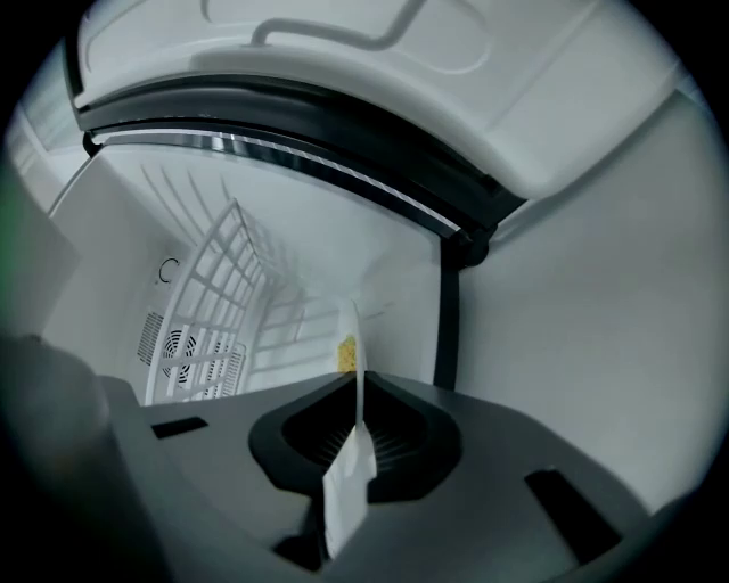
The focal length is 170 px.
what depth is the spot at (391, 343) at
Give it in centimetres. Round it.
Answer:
About 14 centimeters.
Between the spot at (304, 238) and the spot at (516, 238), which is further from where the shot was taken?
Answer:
The spot at (304, 238).
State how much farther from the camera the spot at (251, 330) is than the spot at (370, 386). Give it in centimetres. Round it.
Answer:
About 15 centimeters.
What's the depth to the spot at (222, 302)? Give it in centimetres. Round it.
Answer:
About 16 centimeters.
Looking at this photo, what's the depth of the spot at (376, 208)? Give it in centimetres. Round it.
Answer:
About 12 centimeters.
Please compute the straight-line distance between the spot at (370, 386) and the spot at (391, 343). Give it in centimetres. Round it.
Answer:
About 5 centimeters.
